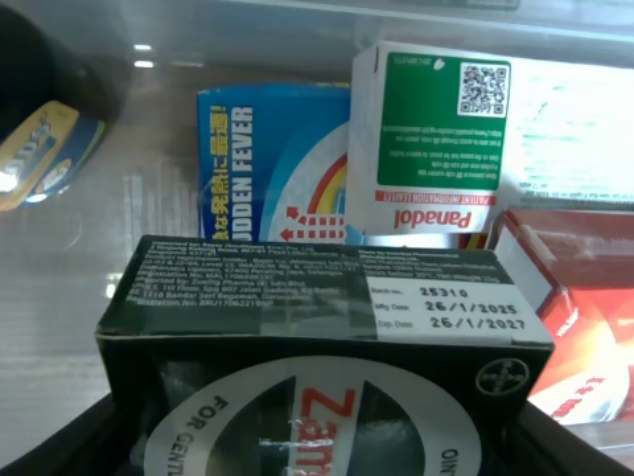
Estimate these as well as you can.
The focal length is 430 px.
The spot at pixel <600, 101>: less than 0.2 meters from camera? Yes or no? Yes
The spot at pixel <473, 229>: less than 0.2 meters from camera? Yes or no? Yes
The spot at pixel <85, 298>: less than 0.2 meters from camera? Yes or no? Yes
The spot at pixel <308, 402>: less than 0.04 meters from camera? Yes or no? No
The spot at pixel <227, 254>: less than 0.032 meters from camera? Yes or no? No
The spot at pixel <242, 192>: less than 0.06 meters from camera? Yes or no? No
